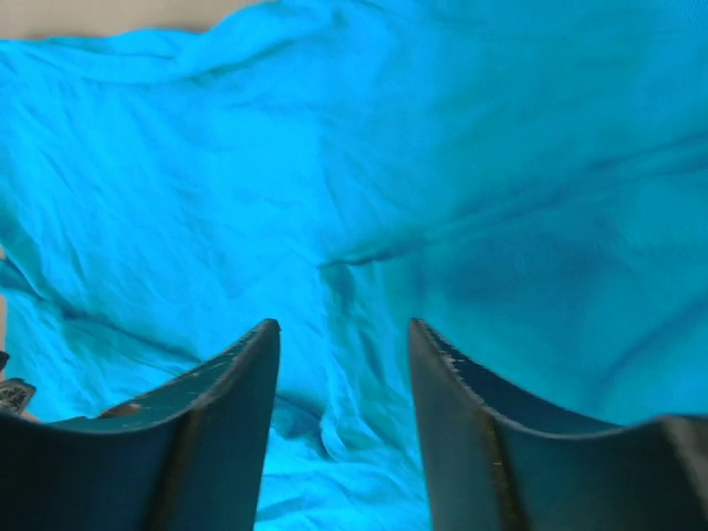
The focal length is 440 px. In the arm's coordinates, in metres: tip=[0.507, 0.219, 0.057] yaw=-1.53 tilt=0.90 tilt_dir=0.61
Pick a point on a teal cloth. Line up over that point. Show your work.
Teal cloth: at (343, 170)
Spot straight below the gripper: (386, 310)
Offset right in the picture ~ -0.019 m
Offset up in the picture ~ 0.055 m
Picture right, in the arm's axes = (cos(yaw), sin(yaw)) = (cos(-1.53), sin(-1.53)) = (0.041, -0.999)
Picture up, in the arm's axes = (-sin(yaw), cos(yaw)) = (0.999, 0.041)
Move = offset right * picture right + offset up * picture up = -0.019 * (0.041, -0.999) + 0.055 * (0.999, 0.041) = (0.054, 0.021) m
Goal = tip + move = (0.507, 0.219) + (0.054, 0.021) = (0.561, 0.240) m
Length of the move = sqrt(0.054**2 + 0.021**2) = 0.058 m
Lined up before the move (within 0.02 m)? 0.058 >= 0.02, so no
